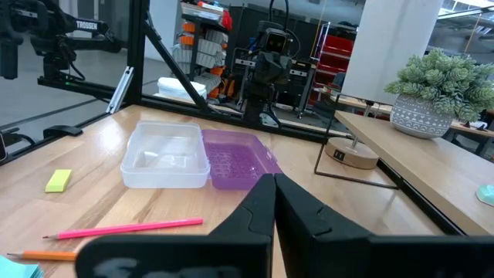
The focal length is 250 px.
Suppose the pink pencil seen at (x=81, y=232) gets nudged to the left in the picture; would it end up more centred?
No.
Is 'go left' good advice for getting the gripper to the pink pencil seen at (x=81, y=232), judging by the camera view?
Yes.
